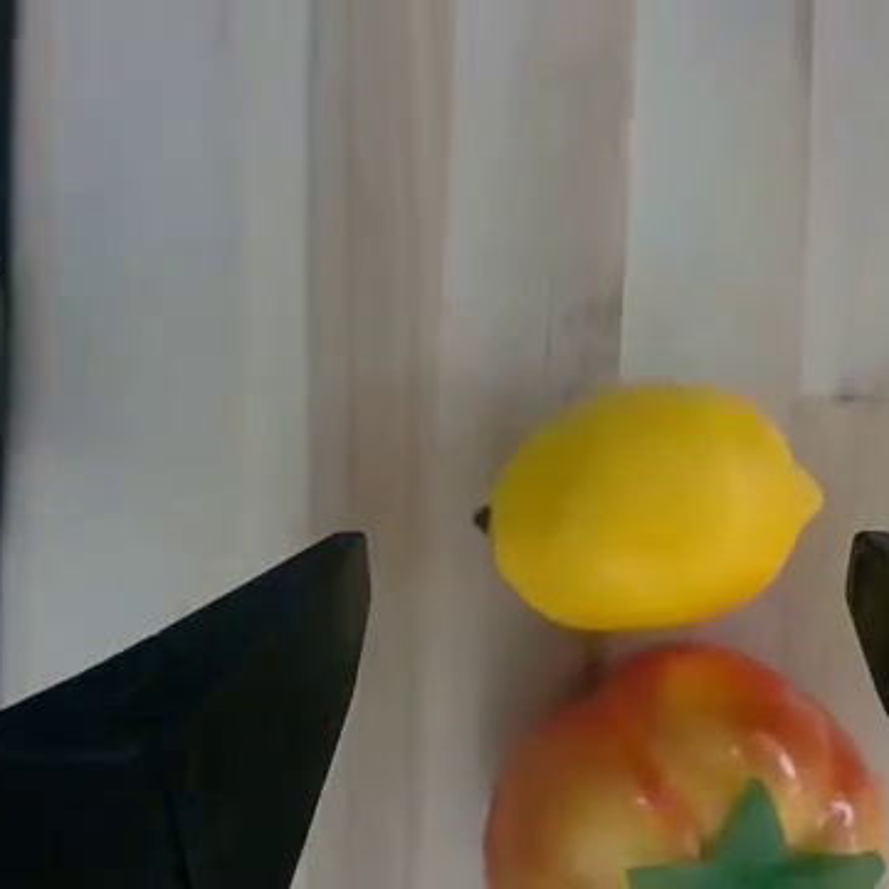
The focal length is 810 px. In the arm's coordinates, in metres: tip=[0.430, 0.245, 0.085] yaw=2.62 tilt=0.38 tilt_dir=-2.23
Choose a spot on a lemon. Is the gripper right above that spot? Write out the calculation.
Lemon: pixel (648, 507)
Going straight down, the gripper lands at: (597, 540)
Offset right in the picture ≈ 0.010 m
Offset up in the picture ≈ 0.007 m
Picture right, in the arm's axes = (cos(yaw), sin(yaw)) = (cos(2.62), sin(2.62)) = (-0.867, 0.498)
Picture up, in the arm's axes = (-sin(yaw), cos(yaw)) = (-0.498, -0.867)
Move = offset right × picture right + offset up × picture up = 0.010 × (-0.867, 0.498) + 0.007 × (-0.498, -0.867) = (-0.012, -0.001) m
Target = tip + move = (0.430, 0.245) + (-0.012, -0.001) = (0.418, 0.244) m
Length of the move = √((-0.012)² + (-0.001)²) = 0.012 m
Lined up (within 0.02 m)? 0.012 < 0.02, so yes
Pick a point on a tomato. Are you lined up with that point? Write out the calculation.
Tomato: pixel (690, 769)
Going straight down, the gripper lands at: (597, 540)
Offset right in the picture ≈ 0.016 m
Offset up in the picture ≈ -0.040 m
Picture right, in the arm's axes = (cos(yaw), sin(yaw)) = (cos(2.62), sin(2.62)) = (-0.867, 0.498)
Picture up, in the arm's axes = (-sin(yaw), cos(yaw)) = (-0.498, -0.867)
Move = offset right × picture right + offset up × picture up = 0.016 × (-0.867, 0.498) + (-0.040) × (-0.498, -0.867) = (0.006, 0.043) m
Target = tip + move = (0.430, 0.245) + (0.006, 0.043) = (0.436, 0.288) m
Length of the move = √(0.006² + 0.043²) = 0.043 m
Lined up (within 0.02 m)? 0.043 ≥ 0.02, so no
